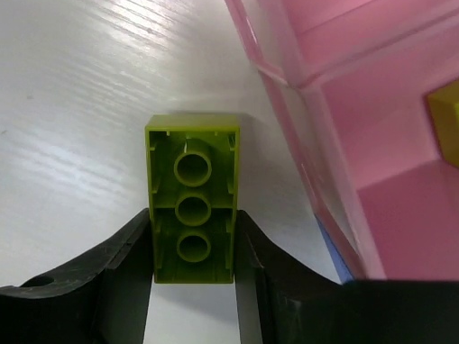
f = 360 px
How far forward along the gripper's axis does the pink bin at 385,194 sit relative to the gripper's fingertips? 0.008 meters.
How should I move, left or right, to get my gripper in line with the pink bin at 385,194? Right.
